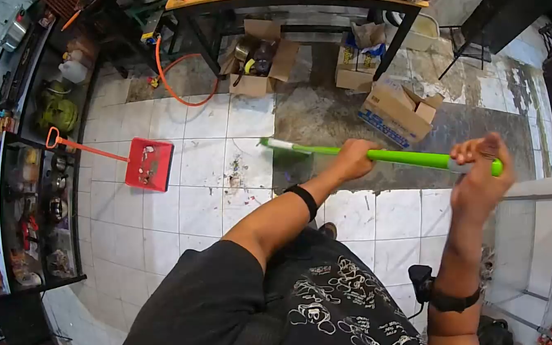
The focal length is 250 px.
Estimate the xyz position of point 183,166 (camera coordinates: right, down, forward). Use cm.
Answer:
(-58.7, -3.8, 151.1)

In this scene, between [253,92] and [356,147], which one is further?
[253,92]

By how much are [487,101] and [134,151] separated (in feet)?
8.472

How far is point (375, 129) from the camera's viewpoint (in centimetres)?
140.3

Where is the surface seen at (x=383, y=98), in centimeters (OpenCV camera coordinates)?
(52.5, -36.9, 113.6)

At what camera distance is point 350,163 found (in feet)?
1.651

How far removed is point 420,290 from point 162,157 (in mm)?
1581

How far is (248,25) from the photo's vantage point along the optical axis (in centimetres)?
126.6

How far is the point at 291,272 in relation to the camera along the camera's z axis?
417 mm

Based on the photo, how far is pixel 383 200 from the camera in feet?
4.525

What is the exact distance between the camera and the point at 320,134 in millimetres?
1434

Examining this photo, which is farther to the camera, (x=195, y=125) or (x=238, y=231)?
(x=195, y=125)

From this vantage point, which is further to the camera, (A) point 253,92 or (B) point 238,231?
(A) point 253,92

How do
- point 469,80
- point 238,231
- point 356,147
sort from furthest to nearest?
point 469,80 > point 356,147 > point 238,231

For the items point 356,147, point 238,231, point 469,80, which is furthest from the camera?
point 469,80

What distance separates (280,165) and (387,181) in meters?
0.638

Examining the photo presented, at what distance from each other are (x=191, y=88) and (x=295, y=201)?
4.680 ft

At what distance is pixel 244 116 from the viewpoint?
1.512 meters

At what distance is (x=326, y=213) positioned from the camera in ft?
4.650

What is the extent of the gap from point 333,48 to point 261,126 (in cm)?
73.3

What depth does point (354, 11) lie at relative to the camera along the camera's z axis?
1.649 meters

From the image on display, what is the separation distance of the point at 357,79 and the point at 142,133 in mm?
1446

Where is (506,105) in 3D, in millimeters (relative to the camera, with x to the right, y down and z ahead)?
(1809, -538, 1324)
